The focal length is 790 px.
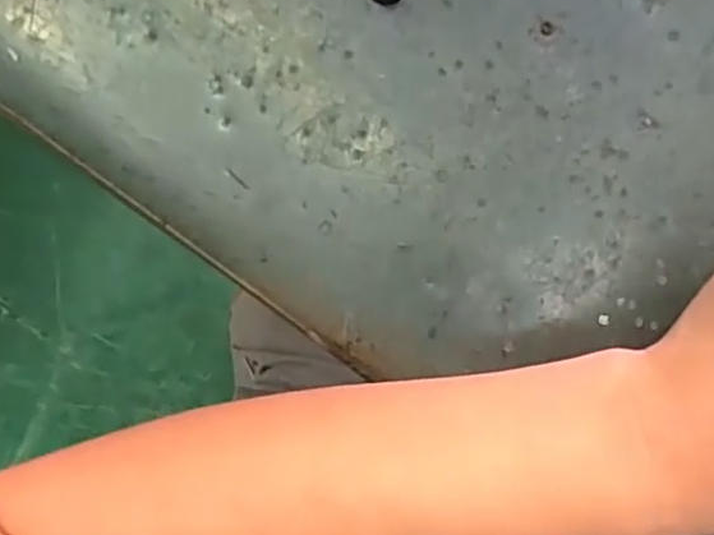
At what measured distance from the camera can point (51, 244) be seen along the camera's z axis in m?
1.138

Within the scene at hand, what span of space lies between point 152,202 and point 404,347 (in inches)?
4.61

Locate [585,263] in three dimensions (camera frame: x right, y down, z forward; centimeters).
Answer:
(9.1, -0.2, 30.6)

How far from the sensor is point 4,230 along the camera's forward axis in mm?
1132

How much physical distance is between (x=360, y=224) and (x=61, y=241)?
36.22 inches

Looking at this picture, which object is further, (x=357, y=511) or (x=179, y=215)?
(x=179, y=215)

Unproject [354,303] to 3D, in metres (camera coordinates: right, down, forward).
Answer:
(-0.001, 0.014, 0.317)

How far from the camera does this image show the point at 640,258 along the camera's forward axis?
303 mm

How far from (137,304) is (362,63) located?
0.853 metres

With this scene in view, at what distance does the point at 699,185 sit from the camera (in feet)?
0.980

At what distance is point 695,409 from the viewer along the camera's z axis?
218 millimetres

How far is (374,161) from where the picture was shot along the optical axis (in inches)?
12.36

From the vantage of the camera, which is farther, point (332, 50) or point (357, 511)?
point (332, 50)

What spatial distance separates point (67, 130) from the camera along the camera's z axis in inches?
13.00

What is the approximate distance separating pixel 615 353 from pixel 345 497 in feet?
0.317

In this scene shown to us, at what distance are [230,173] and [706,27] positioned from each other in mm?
195

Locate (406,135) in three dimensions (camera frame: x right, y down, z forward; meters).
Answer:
(0.020, -0.052, 0.311)

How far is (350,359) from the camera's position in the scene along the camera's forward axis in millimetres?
319

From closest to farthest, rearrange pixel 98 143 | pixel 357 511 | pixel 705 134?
pixel 357 511 → pixel 705 134 → pixel 98 143

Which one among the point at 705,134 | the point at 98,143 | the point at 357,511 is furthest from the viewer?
the point at 98,143

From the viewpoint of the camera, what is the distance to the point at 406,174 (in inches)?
12.28

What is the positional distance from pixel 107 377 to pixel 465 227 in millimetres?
939
